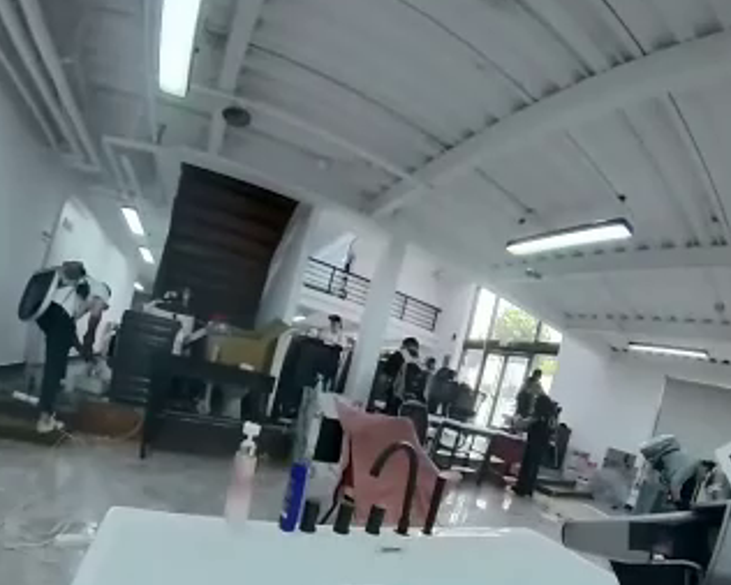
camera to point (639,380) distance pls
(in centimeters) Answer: 502.8 centimeters
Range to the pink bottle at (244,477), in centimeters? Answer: 69.8 centimeters
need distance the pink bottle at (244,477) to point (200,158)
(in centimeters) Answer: 340.2 centimeters
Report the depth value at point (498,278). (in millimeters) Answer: 4583 millimeters
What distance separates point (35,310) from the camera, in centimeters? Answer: 216.1 centimeters
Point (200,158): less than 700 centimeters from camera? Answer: Yes
